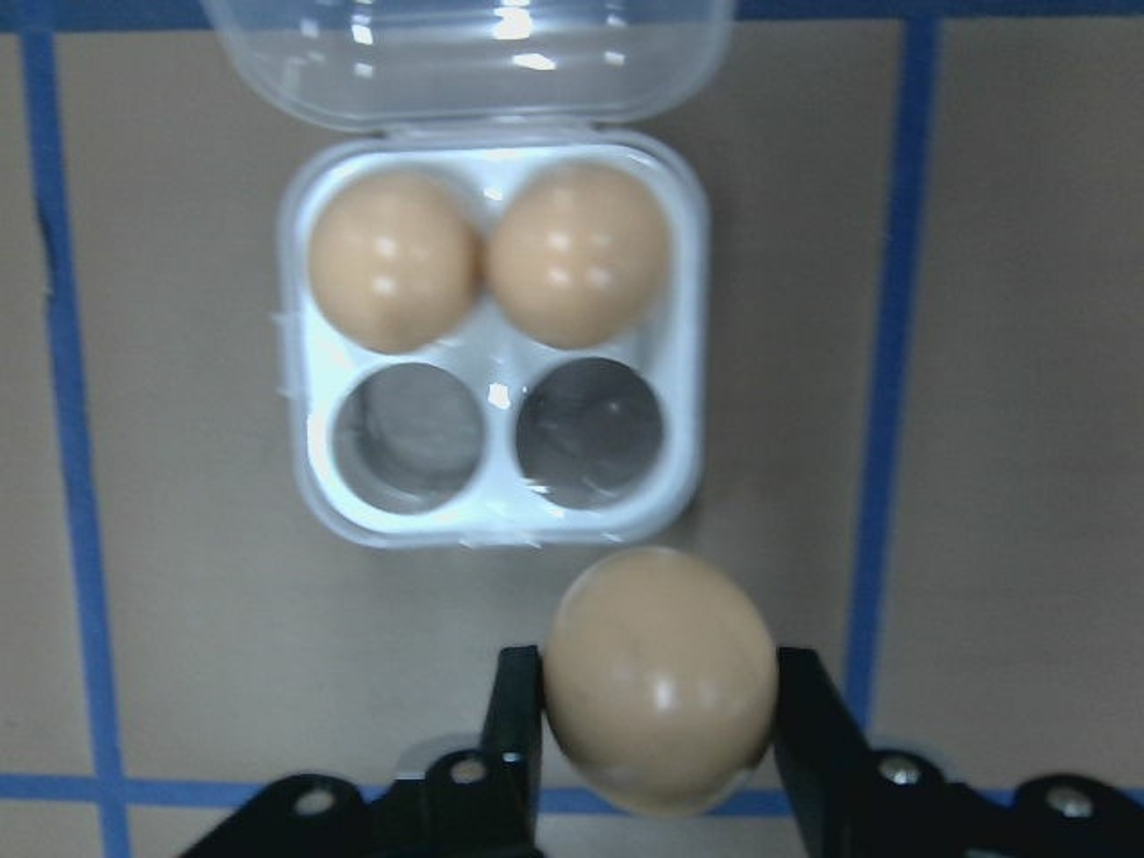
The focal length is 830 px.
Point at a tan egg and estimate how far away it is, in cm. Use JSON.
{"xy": [664, 676], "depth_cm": 12.9}
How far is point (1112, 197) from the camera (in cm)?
22.7
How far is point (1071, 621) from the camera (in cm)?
25.0
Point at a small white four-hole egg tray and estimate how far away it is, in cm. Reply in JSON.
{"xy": [499, 351], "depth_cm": 20.8}
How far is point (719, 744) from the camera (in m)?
0.128
